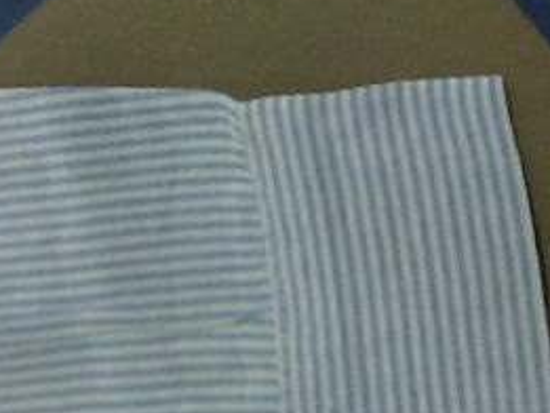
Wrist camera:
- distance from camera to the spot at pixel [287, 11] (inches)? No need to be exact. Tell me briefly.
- 7 inches, roughly.
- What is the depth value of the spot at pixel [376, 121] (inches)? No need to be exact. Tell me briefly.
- 6 inches.
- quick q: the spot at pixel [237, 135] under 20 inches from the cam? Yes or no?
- Yes.
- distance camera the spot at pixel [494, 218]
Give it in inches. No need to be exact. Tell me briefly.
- Approximately 6 inches.
